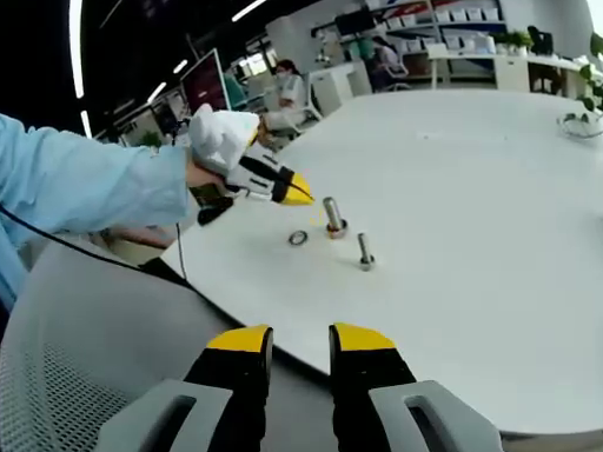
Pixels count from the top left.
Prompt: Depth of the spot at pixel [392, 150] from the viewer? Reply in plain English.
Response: 57.6 cm or so.

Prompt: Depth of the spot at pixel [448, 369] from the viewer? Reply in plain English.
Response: 18.9 cm or so.

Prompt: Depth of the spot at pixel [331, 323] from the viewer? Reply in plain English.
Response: 28.8 cm or so.

